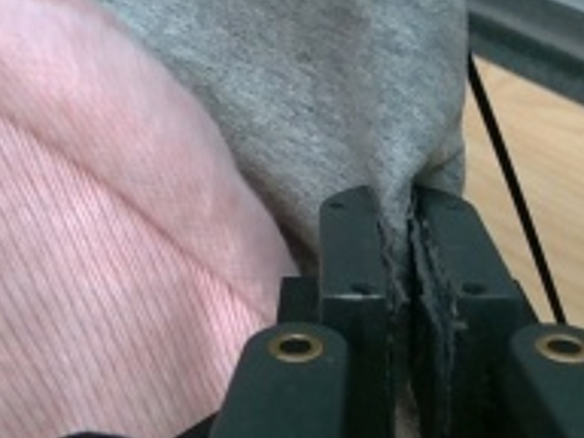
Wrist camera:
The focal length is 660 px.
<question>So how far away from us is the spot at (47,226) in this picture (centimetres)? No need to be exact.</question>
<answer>about 10 centimetres</answer>
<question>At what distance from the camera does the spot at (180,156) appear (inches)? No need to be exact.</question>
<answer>about 4 inches</answer>
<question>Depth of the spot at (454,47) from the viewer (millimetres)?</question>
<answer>about 112 millimetres</answer>
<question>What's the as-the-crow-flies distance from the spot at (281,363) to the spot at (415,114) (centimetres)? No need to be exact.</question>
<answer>about 5 centimetres</answer>
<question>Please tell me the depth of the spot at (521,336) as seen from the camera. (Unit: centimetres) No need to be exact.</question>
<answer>about 7 centimetres</answer>
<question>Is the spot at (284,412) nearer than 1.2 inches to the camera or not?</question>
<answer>no</answer>
